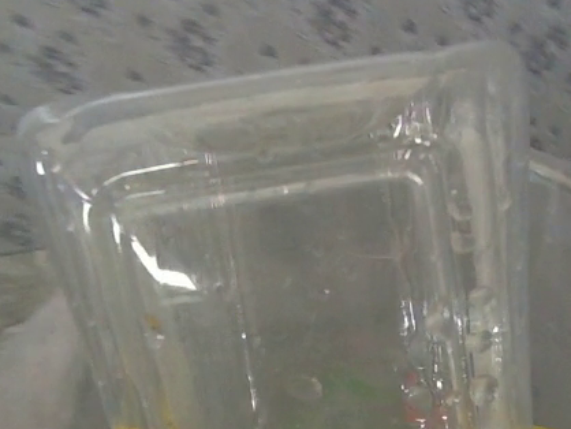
Find the distance between the spot at (530, 164) and the camera. Answer: 9.6 inches
depth of the spot at (22, 232) relative to the spot at (123, 53), how much more Answer: 7.5 inches
For this image, is the spot at (398, 12) less than 9 inches away from the camera? Answer: no
Of the spot at (58, 312) and the spot at (17, 280), is the latter farther from the camera? Answer: yes
